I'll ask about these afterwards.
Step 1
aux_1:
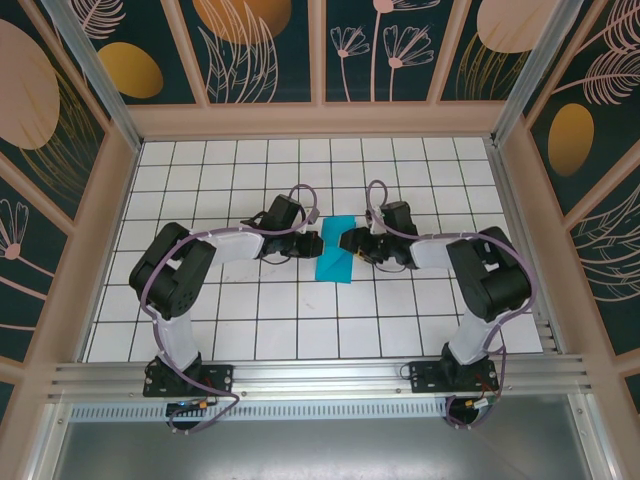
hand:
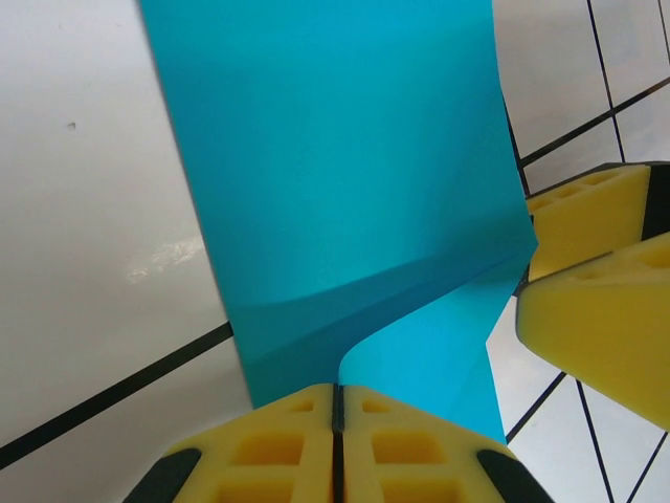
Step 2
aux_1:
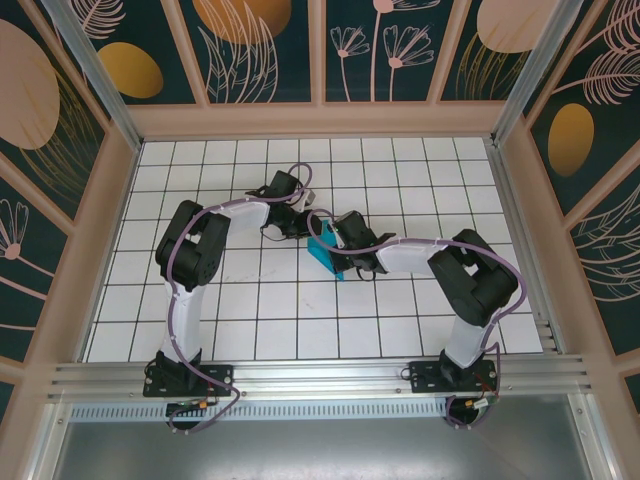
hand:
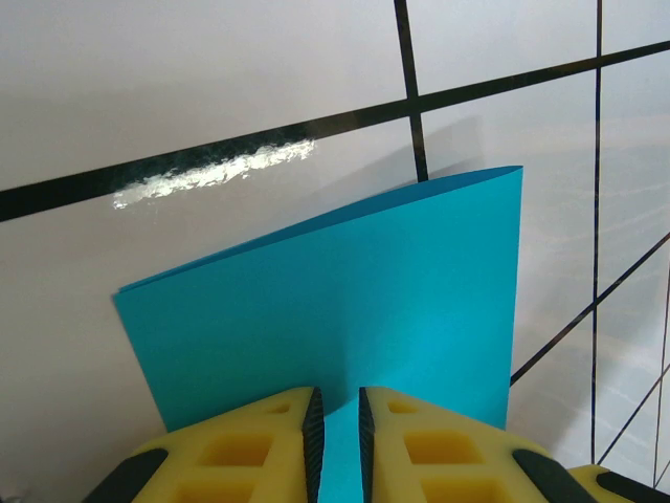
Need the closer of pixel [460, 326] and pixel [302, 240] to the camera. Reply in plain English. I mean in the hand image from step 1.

Closer: pixel [302, 240]

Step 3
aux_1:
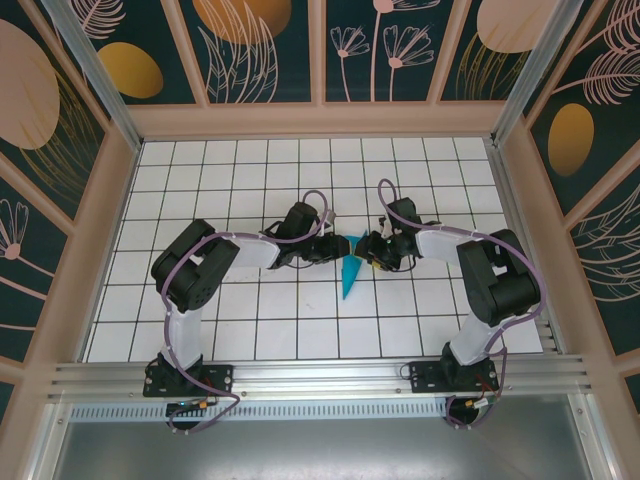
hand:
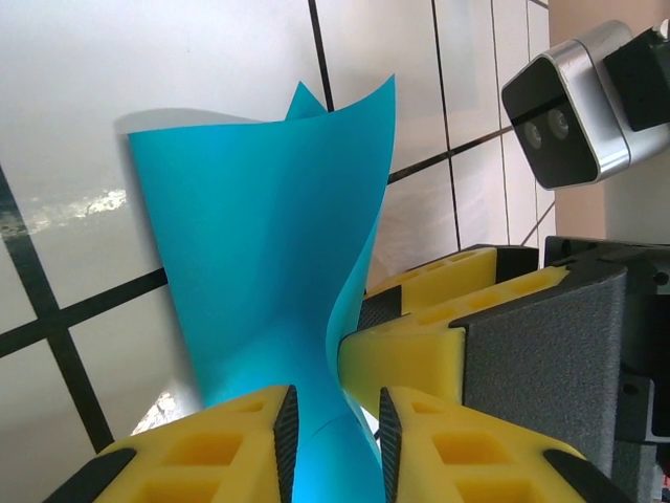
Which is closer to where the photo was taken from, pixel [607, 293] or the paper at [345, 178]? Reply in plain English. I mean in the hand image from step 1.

pixel [607, 293]

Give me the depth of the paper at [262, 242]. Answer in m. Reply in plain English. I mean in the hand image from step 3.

It's roughly 0.116 m from the lens.

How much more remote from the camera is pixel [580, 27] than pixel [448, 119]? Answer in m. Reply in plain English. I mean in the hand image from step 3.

Roughly 0.240 m farther from the camera.

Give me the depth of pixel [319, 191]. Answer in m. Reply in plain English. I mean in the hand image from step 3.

Approximately 0.124 m.

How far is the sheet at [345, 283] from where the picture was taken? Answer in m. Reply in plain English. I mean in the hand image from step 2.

Roughly 0.087 m from the viewpoint.

